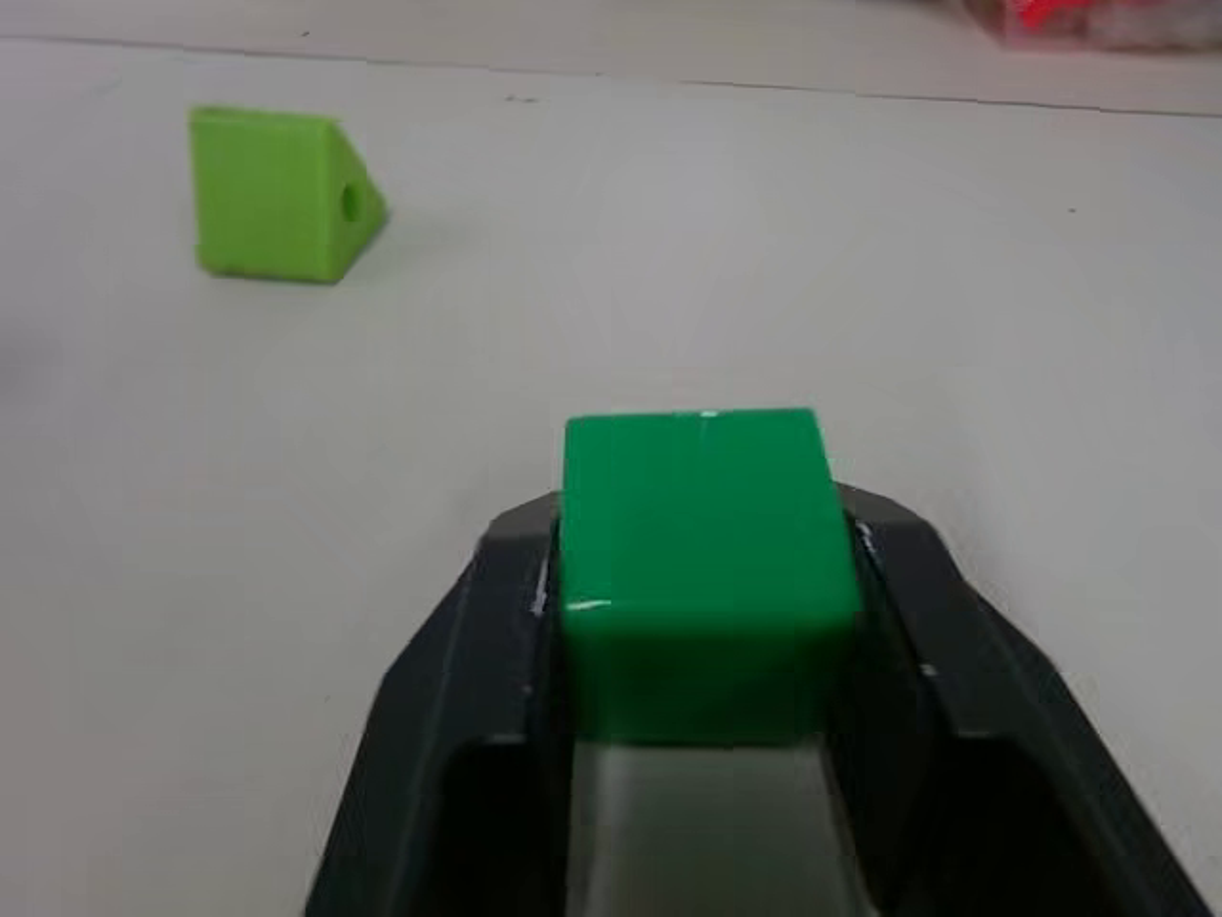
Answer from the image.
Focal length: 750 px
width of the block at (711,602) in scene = 2.7 centimetres.
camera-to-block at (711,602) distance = 6.7 centimetres.
